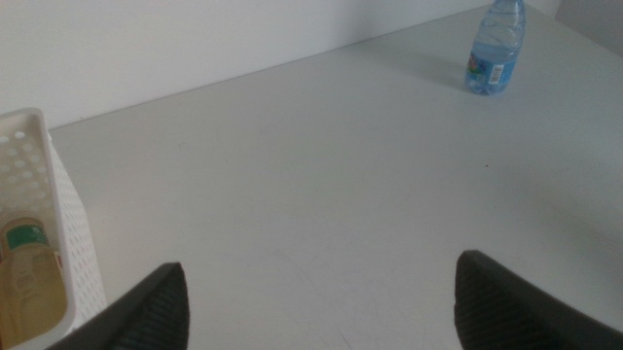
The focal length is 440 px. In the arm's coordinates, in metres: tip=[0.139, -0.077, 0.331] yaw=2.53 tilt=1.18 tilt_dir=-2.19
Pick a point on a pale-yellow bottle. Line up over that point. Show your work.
Pale-yellow bottle: at (29, 277)
Spot straight below the gripper: below the image
Gap right in the image ≈ -0.251 m
Gap up in the image ≈ 0.155 m
Image right, in the arm's axes = (cos(yaw), sin(yaw)) = (cos(2.53), sin(2.53)) = (-0.819, 0.574)
Image up, in the arm's axes = (-sin(yaw), cos(yaw)) = (-0.574, -0.819)
Move = gap right · image right + gap up · image up = -0.251 · (-0.819, 0.574) + 0.155 · (-0.574, -0.819) = (0.117, -0.271) m
Target = tip + move = (0.139, -0.077) + (0.117, -0.271) = (0.256, -0.348) m
Length of the move = √(0.117² + (-0.271)²) = 0.295 m
Lined up before the move (within 0.02 m)? 0.295 ≥ 0.02, so no
